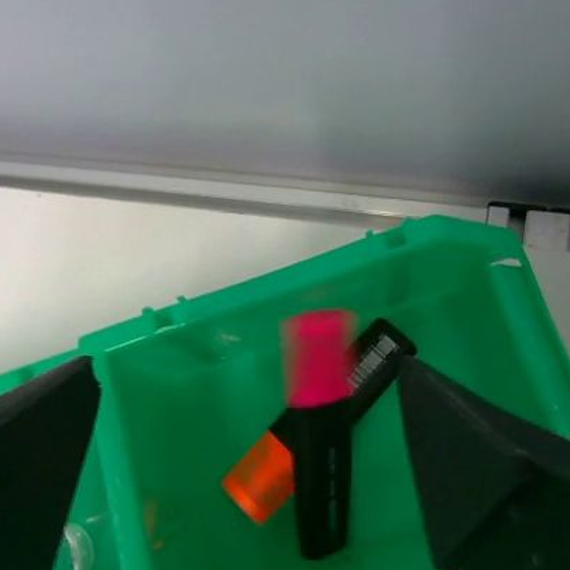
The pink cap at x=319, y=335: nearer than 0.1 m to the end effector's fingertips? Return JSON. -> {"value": true}
